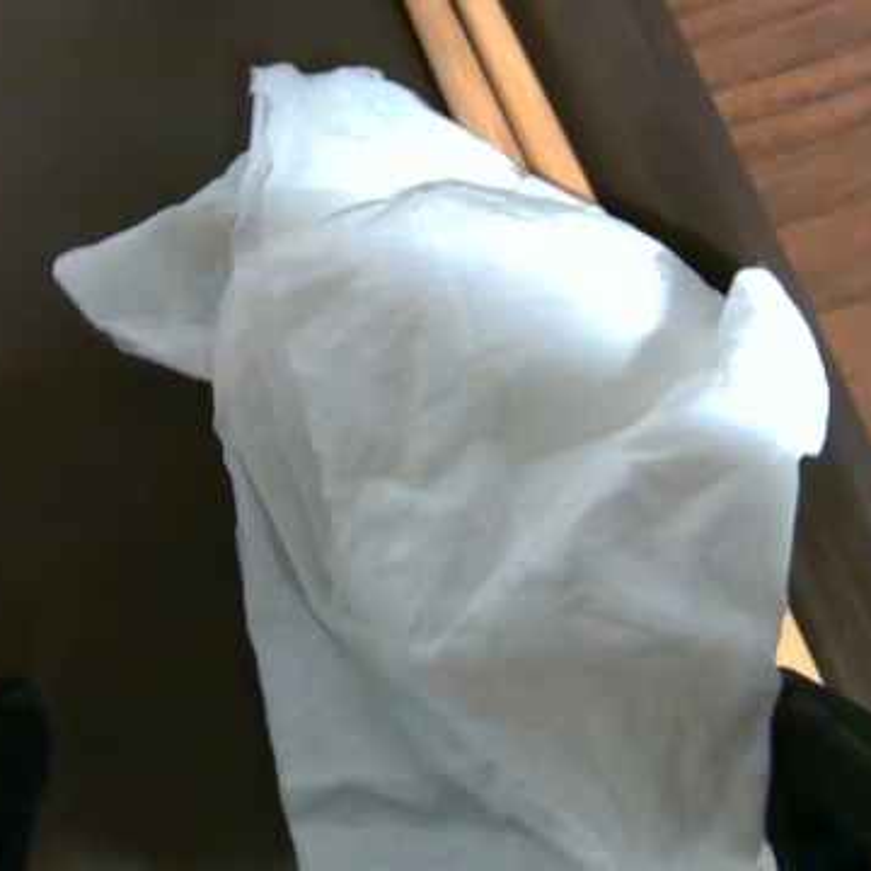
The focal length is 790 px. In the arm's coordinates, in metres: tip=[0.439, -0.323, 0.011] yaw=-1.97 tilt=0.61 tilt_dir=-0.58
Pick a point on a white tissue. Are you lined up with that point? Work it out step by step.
White tissue: at (521, 422)
Spot straight below the gripper: (388, 713)
Error right in the picture: about 0.014 m
Error up in the picture: about 0.034 m
Picture right, in the arm's axes = (cos(yaw), sin(yaw)) = (cos(-1.97), sin(-1.97)) = (-0.389, -0.921)
Picture up, in the arm's axes = (-sin(yaw), cos(yaw)) = (0.921, -0.389)
Move = error right * picture right + error up * picture up = 0.014 * (-0.389, -0.921) + 0.034 * (0.921, -0.389) = (0.026, -0.026) m
Goal = tip + move = (0.439, -0.323) + (0.026, -0.026) = (0.465, -0.349) m
Distance to move = sqrt(0.026^2 + (-0.026)^2) = 0.037 m
Lined up (within 0.02 m)? 0.037 >= 0.02, so no
